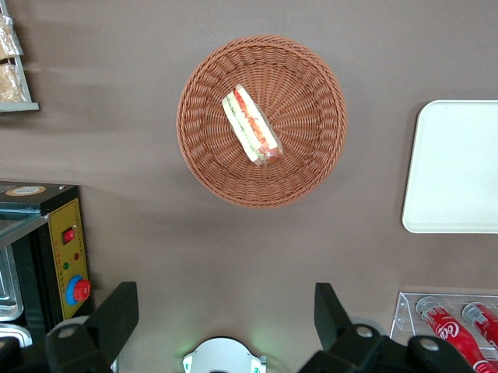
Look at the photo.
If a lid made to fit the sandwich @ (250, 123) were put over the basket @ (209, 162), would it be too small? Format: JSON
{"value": "yes"}
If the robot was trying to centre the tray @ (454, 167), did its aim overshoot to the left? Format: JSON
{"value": "yes"}
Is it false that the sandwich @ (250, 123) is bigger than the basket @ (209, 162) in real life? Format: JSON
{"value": "yes"}
